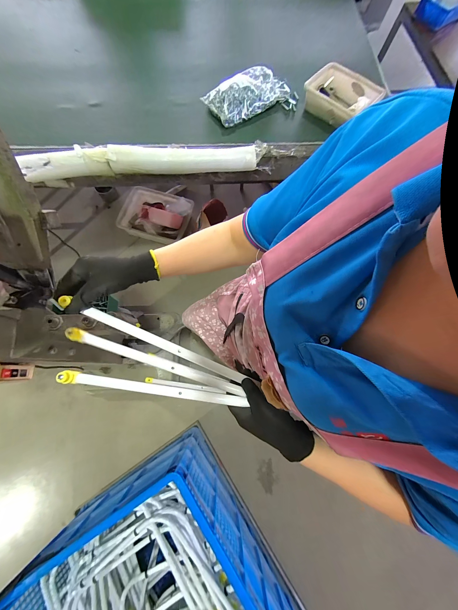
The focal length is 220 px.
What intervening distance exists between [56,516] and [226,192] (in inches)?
90.70

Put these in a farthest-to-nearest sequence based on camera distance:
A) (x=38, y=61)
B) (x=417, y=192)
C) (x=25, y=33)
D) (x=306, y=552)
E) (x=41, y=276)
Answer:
(x=306, y=552) → (x=25, y=33) → (x=38, y=61) → (x=41, y=276) → (x=417, y=192)

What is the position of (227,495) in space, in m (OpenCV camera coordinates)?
(-0.006, 0.854, 0.971)

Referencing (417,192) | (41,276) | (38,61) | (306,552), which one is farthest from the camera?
(306,552)

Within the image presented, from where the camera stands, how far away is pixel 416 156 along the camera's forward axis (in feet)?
0.543

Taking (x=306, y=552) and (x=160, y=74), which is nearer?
(x=160, y=74)

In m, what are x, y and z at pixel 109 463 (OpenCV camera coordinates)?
(-0.702, 0.929, 1.273)

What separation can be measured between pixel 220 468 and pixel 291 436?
108.2cm

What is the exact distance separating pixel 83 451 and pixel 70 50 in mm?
1958

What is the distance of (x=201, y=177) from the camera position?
82.8 cm

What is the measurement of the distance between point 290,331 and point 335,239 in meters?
0.099

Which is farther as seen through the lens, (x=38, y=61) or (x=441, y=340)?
(x=38, y=61)

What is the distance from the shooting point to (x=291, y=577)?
110.7 centimetres

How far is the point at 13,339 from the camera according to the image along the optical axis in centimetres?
52.1

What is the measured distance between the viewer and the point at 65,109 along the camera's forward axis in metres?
0.796

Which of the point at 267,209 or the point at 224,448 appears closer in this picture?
the point at 267,209

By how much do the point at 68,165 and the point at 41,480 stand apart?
5.139 ft

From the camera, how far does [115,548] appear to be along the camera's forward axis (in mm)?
766

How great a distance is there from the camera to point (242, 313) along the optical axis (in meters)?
0.512

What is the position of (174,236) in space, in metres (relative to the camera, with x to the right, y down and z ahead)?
(-0.404, -0.508, 1.615)

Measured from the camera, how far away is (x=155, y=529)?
0.775 metres

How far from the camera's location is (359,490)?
301mm

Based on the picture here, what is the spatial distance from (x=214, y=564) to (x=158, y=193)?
2.109 meters
